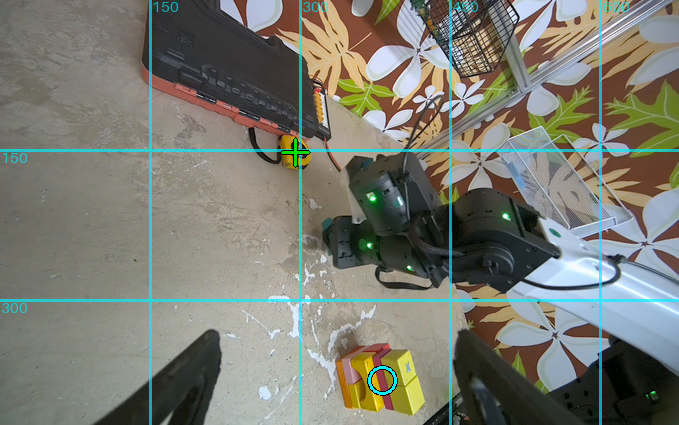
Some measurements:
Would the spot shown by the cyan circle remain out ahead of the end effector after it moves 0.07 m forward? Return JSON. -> {"estimate": true}
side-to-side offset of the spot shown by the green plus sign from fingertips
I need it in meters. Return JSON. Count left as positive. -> {"left_m": 0.072}
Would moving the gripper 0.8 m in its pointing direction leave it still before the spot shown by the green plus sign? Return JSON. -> {"estimate": false}
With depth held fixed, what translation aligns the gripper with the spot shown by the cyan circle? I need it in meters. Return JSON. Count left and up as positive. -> {"left_m": -0.061, "up_m": -0.240}
